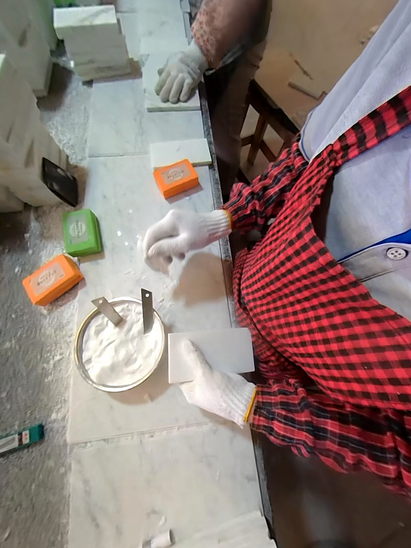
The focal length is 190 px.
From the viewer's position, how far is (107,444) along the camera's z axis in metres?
0.329

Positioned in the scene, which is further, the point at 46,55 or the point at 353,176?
the point at 46,55

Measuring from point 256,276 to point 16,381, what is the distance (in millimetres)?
473

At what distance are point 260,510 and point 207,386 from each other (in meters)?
0.243

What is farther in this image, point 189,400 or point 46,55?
point 46,55

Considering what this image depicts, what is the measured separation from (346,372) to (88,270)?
1.496 feet

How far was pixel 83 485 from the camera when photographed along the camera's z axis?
0.313 meters

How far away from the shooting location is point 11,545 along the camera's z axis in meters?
0.296

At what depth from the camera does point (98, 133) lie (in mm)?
528

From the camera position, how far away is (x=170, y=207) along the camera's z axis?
1.533 ft

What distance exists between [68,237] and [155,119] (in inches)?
16.26

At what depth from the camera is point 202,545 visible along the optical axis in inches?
10.88

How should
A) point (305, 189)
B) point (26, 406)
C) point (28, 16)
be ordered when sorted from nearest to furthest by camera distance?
point (305, 189)
point (26, 406)
point (28, 16)

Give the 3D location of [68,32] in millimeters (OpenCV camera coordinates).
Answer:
(-367, -648, 516)

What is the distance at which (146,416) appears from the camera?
13.46 inches

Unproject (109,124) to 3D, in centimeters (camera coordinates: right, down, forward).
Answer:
(-26.8, -41.9, 54.0)

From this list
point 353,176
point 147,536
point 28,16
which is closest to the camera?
point 353,176

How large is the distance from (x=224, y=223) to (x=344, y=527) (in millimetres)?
1639

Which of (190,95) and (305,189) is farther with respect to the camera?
(190,95)

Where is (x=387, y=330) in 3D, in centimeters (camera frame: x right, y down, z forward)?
(13.2, 4.1, 13.9)

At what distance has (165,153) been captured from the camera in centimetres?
49.9

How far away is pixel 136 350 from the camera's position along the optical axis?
32.9 cm

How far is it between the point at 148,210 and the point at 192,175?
13.6 centimetres
